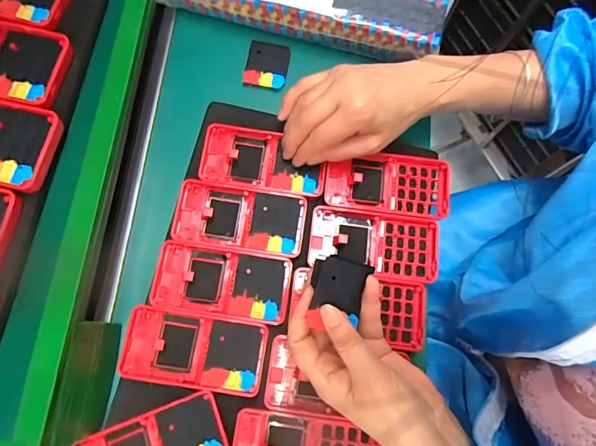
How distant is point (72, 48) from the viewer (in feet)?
1.051

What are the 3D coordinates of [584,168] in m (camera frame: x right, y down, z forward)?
(0.212, -0.040, 0.301)

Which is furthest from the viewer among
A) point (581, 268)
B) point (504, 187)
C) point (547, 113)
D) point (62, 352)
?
point (504, 187)

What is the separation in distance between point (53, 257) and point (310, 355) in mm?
203

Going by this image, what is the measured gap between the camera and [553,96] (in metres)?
0.385

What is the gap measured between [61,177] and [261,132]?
18.7 cm

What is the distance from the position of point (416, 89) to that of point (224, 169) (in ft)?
0.654

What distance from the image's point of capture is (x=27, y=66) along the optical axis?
0.311 meters

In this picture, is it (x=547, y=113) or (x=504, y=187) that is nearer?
(x=547, y=113)

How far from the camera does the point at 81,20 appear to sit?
0.330m

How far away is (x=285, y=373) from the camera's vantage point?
14.19 inches

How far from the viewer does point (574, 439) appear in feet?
0.799

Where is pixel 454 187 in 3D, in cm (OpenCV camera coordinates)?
(53.0, -12.0, 137.0)

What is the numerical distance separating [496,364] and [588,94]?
0.870 ft

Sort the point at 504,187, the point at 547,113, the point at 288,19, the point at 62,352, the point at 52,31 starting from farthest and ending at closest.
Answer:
the point at 504,187
the point at 288,19
the point at 547,113
the point at 52,31
the point at 62,352

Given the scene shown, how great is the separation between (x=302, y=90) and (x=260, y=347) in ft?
0.785

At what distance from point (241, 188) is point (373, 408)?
8.86 inches

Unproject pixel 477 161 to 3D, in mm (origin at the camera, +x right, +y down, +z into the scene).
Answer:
(571, -195, 1290)

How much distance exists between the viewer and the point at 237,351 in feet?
1.185

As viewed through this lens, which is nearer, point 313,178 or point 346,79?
point 346,79

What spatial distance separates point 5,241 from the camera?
0.279 meters

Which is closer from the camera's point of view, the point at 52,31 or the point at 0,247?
the point at 0,247

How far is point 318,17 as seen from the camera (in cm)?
42.8
